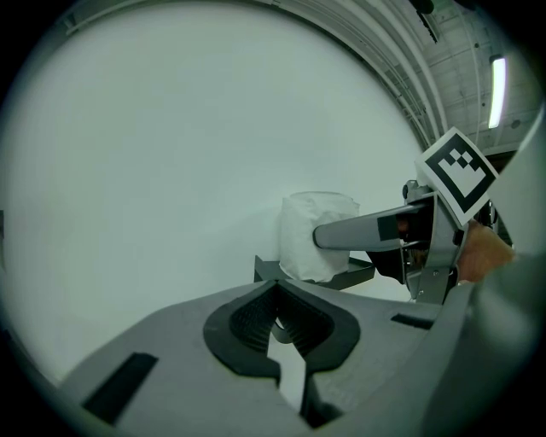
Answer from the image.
What distance separates the spot at pixel x=345, y=133 from the camera? A rough figure will do. 28 centimeters
Give the depth of the spot at pixel x=279, y=246 relative to the camera. A rough figure will do. 20 centimeters
how far away is the spot at pixel x=290, y=153 from the camera in this shot
A rough figure will do. 21 centimeters
